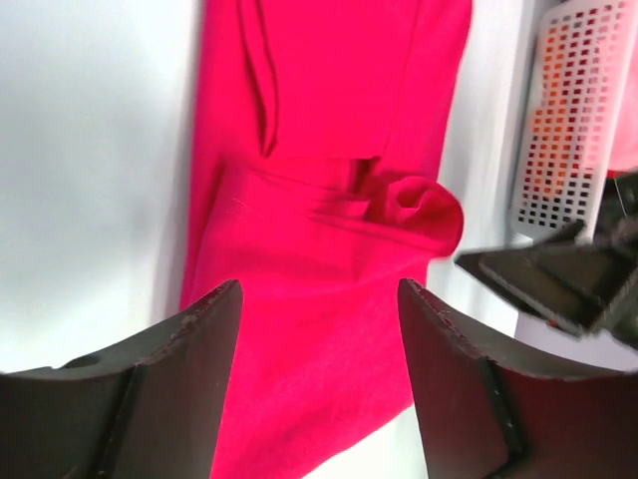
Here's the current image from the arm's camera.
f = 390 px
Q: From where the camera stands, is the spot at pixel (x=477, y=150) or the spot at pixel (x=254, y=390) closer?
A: the spot at pixel (x=254, y=390)
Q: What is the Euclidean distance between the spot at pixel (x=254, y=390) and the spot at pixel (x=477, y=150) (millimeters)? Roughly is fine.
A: around 335mm
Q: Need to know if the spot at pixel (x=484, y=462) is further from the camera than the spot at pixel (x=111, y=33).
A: no
